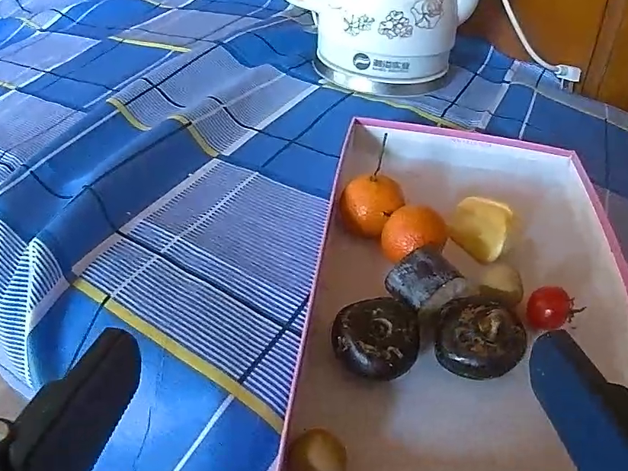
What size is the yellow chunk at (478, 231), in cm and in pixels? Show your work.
Real size: about 3.9 cm
Edges: (469, 254), (493, 198)
Apparent size = sqrt((493 - 469)^2 + (254 - 198)^2) = 61 px
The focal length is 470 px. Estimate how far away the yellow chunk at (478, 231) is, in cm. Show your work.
Depth = focal length * real size / apparent size = 470 * 3.9 / 61 = 30.0 cm
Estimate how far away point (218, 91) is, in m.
0.431
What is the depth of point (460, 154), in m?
0.368
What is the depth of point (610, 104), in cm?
55.4
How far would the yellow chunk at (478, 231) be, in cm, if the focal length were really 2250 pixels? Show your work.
Depth = focal length * real size / apparent size = 2250 * 3.9 / 61 = 143.9 cm
